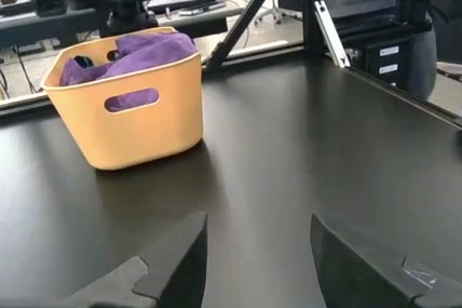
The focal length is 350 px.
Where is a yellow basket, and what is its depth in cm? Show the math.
Position in the image: (140, 134)
Endpoints: (59, 115), (200, 84)
Apparent size = sqrt((200 - 59)^2 + (115 - 84)^2) = 144 px
True size ≈ 16.6 cm
Depth = focal length * true size / apparent size = 350 * 16.6 / 144 = 40.3 cm
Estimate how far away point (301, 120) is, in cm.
49.6
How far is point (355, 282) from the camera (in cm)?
7.7
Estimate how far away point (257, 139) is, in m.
0.47
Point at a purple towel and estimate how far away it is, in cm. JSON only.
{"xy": [147, 51], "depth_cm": 43.8}
